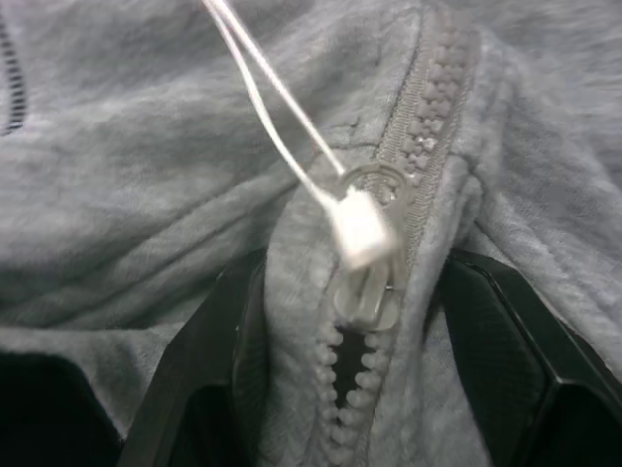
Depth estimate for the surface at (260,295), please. 7.9 centimeters
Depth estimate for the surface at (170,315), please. 8.7 centimeters
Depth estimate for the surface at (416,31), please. 9.1 centimeters
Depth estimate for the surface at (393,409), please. 7.4 centimeters
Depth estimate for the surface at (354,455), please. 7.3 centimeters
